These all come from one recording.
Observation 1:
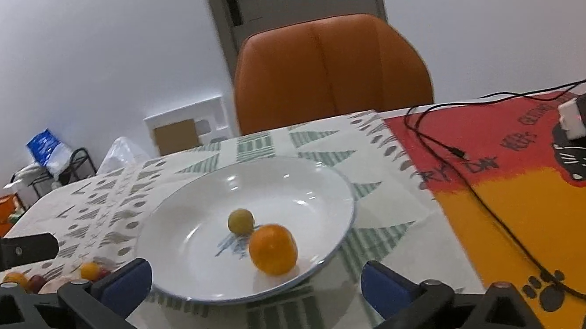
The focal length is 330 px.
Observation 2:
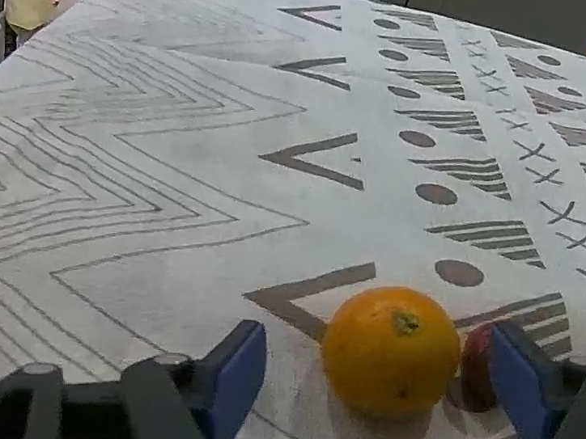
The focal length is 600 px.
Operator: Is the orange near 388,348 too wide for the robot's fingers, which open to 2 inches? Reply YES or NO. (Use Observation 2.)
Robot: NO
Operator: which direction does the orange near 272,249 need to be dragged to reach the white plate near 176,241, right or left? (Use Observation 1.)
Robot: left
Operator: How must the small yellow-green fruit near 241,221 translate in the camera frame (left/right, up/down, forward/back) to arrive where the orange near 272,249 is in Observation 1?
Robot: 1.1 inches right, 0.5 inches down and 2.6 inches back
